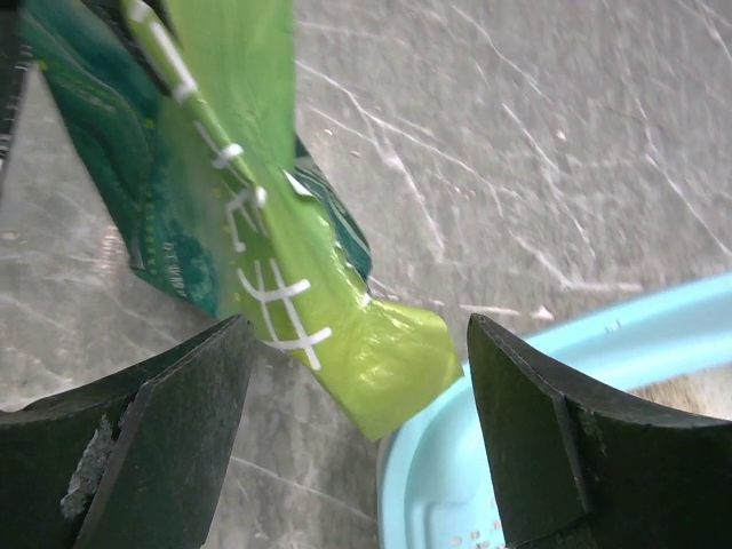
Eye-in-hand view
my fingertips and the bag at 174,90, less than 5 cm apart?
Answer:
nope
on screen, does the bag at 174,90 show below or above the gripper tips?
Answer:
above
